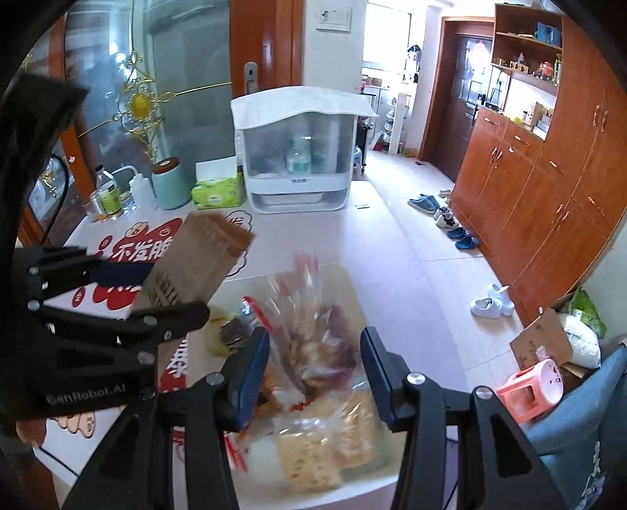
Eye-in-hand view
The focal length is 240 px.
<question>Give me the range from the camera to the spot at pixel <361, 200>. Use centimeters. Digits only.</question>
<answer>64.4</answer>
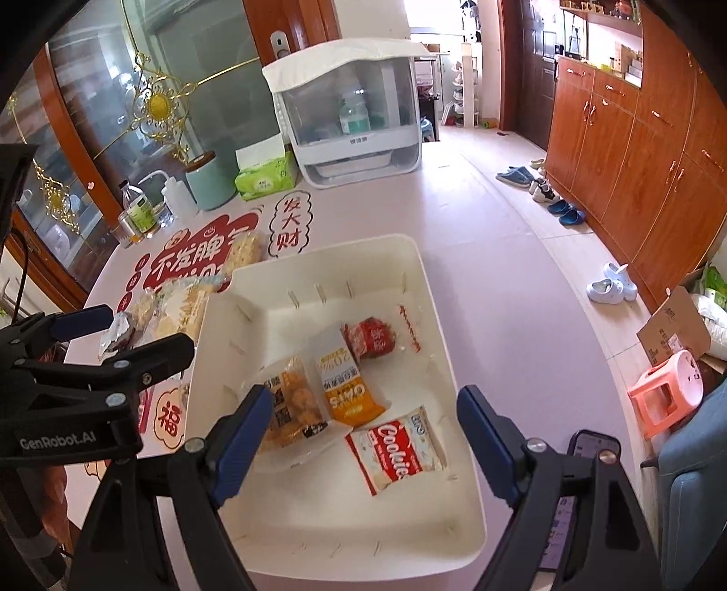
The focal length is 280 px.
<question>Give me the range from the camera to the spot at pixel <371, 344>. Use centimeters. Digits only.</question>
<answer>28.6</answer>
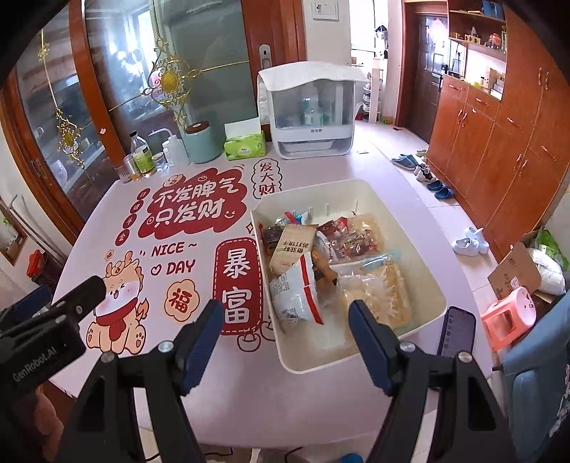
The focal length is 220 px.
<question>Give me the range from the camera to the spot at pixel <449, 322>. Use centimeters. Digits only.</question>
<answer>28.9</answer>
